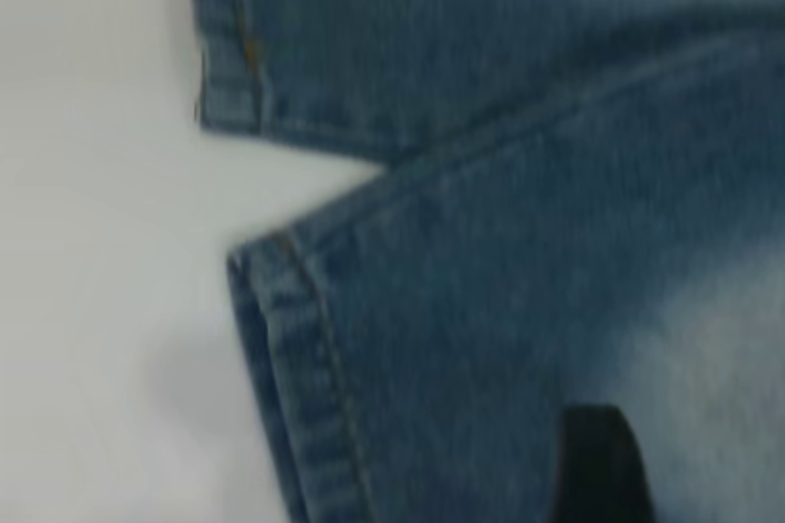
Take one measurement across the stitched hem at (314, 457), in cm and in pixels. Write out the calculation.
Real size ≈ 2.1 cm
Opposite edges: (275, 467), (360, 446)
Size in pixels = √((360 − 275)² + (467 − 446)²) = 88 px
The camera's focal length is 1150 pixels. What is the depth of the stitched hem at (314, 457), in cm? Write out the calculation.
Depth = focal length × real size / size in pixels = 1150 × 2.1 / 88 = 27.4 cm
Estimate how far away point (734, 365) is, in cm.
29.4
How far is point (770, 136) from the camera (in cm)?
30.3
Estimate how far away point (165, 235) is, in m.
0.286
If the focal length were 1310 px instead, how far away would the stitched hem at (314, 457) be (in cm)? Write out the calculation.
Depth = focal length × real size / size in pixels = 1310 × 2.1 / 88 = 31.3 cm
